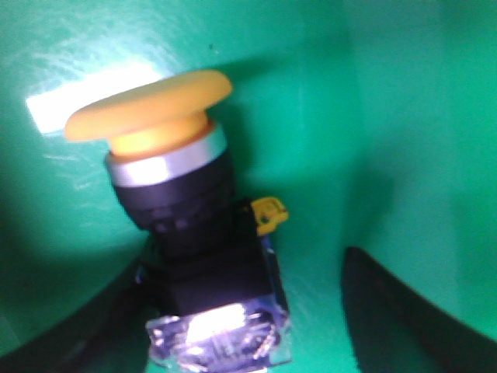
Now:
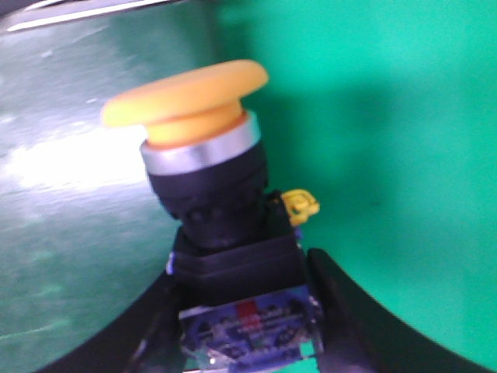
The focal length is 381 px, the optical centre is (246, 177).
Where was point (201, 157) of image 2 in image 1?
moved
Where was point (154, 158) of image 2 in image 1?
moved
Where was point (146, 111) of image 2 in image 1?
moved
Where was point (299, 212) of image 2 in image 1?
moved
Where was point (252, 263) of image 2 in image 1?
moved
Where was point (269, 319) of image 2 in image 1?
moved
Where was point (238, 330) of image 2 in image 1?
moved
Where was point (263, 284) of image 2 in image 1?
moved
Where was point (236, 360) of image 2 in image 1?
moved
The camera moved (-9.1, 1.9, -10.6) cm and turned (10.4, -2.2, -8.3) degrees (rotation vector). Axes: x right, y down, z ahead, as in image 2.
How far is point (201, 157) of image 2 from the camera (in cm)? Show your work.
Same point in image 1: it moved, so can't triangulate
Estimated depth ≈ 8.3 cm
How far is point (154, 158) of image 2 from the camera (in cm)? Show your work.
Same point in image 1: it moved, so can't triangulate
Estimated depth ≈ 8.5 cm
